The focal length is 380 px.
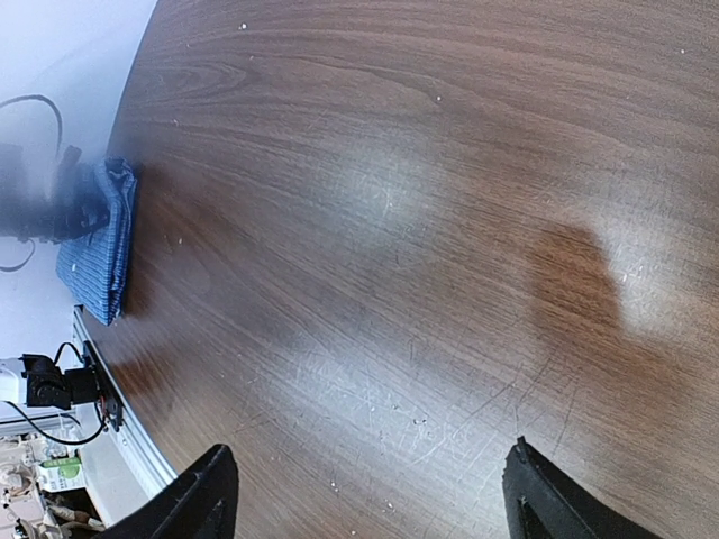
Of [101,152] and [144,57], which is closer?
[144,57]

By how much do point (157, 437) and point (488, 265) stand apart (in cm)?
46.2

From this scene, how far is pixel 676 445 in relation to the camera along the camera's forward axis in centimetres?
13.5

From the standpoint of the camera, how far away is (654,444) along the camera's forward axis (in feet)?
0.466

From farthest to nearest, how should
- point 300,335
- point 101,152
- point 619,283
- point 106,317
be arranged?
point 101,152, point 106,317, point 300,335, point 619,283

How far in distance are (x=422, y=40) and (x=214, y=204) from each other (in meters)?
0.233

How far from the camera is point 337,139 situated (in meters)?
0.256

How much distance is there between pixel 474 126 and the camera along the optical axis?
7.96 inches

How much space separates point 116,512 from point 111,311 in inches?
20.71

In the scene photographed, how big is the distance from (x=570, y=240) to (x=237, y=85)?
12.51 inches

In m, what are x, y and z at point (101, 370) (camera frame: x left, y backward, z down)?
(0.455, -0.534, 0.178)

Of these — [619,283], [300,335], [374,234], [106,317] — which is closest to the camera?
[619,283]

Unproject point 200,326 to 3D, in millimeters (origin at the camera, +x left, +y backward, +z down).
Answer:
(161, -347, 58)

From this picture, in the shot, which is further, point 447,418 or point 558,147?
point 447,418

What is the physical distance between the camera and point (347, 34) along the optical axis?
0.254 meters

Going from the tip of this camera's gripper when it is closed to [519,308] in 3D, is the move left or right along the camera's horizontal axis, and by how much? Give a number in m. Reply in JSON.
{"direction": "right", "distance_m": 0.079}

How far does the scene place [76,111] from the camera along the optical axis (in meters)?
0.516

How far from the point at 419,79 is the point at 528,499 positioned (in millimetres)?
229

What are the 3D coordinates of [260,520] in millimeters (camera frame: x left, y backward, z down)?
(102, -303, 245)

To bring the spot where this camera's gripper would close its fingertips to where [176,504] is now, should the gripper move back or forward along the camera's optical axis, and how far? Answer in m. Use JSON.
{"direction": "back", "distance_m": 0.031}

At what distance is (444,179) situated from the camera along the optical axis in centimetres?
21.3

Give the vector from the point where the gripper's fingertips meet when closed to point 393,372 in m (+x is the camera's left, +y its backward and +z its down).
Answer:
(-0.016, -0.136, 0.010)

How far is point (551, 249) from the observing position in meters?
0.179

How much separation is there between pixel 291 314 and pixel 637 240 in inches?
9.05

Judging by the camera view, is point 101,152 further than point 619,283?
Yes

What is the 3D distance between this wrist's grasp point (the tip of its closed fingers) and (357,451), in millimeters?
166

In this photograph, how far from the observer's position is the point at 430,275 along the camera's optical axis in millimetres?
217
